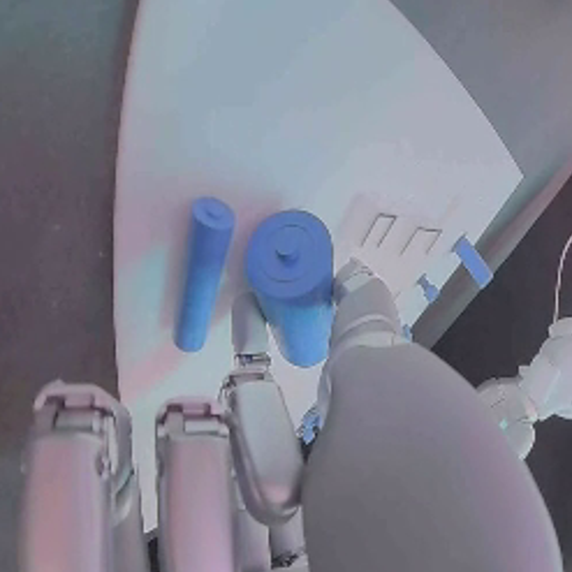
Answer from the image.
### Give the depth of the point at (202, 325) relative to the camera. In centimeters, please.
Maybe 11.9 centimeters.

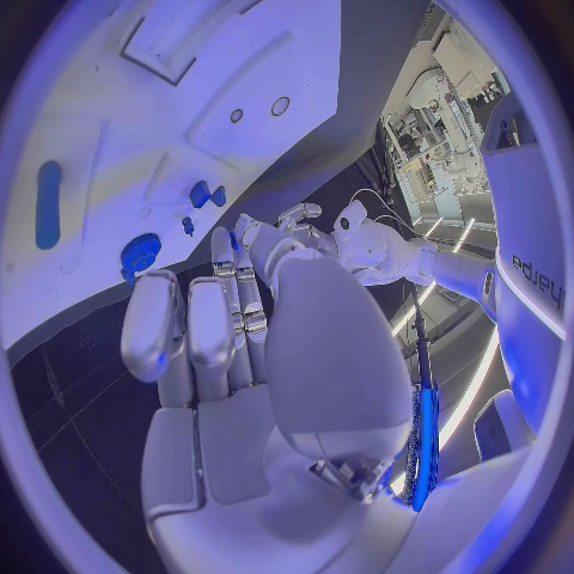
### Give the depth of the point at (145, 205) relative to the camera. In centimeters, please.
Maybe 12.5 centimeters.

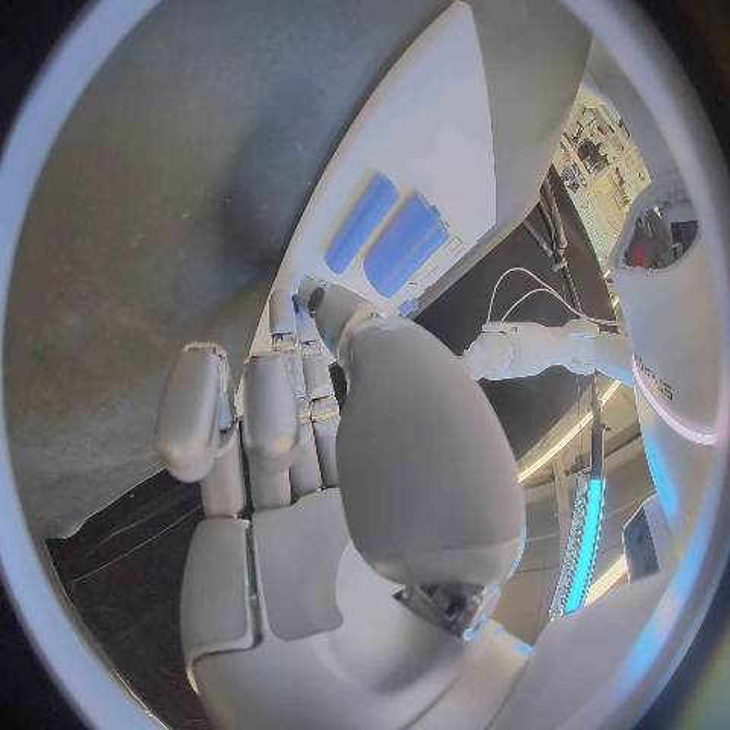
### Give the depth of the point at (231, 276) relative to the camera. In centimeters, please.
Maybe 8.9 centimeters.

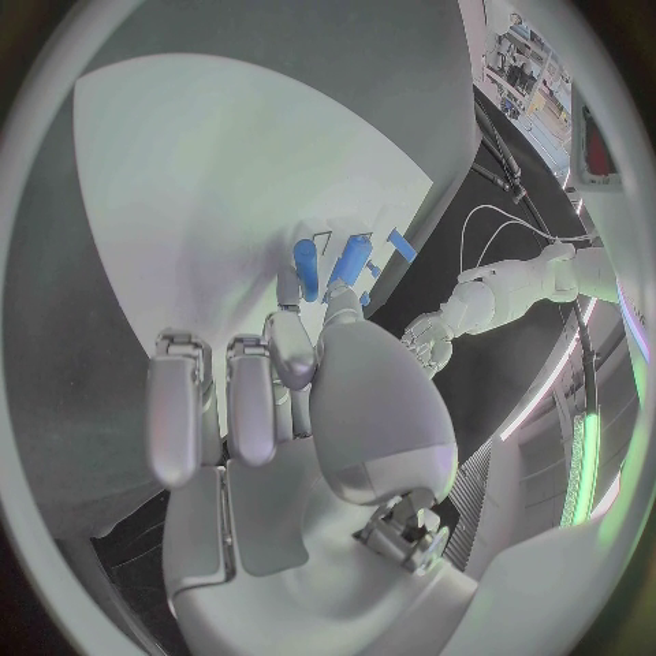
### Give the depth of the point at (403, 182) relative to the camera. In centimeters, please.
Maybe 17.2 centimeters.

